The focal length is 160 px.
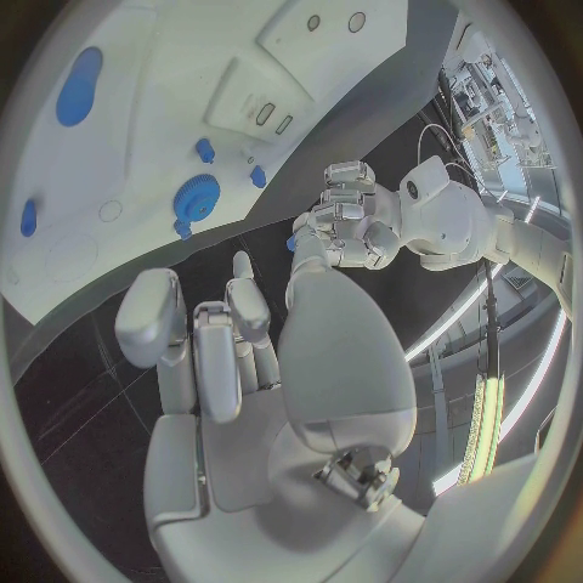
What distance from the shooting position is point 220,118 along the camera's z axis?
102mm

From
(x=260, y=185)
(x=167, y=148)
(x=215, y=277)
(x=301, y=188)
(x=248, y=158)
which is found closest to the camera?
(x=167, y=148)

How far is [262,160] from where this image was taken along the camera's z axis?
209 millimetres

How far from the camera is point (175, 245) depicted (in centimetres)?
23.0

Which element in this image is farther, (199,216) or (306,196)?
(306,196)

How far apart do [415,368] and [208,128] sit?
3127 mm

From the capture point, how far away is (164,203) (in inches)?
5.64

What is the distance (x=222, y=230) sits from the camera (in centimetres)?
31.9

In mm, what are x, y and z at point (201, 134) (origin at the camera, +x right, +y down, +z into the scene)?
(-76, -113, 109)

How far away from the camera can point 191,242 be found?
0.26 meters

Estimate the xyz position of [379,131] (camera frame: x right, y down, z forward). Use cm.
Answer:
(26.7, -36.5, 33.8)

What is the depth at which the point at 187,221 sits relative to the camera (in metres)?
0.18

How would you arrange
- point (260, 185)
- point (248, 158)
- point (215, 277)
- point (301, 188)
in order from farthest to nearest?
1. point (215, 277)
2. point (301, 188)
3. point (260, 185)
4. point (248, 158)

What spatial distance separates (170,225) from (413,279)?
1.16 metres

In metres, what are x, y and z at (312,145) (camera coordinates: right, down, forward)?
(0.048, -0.210, 0.248)

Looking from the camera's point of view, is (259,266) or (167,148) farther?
(259,266)

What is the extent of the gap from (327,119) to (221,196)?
7.48 inches

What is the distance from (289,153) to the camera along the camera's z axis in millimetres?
233

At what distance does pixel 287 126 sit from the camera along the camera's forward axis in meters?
0.16

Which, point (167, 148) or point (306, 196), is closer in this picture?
point (167, 148)

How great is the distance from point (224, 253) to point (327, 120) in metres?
0.75

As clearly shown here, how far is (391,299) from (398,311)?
0.333 feet

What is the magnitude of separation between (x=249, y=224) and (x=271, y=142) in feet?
0.79
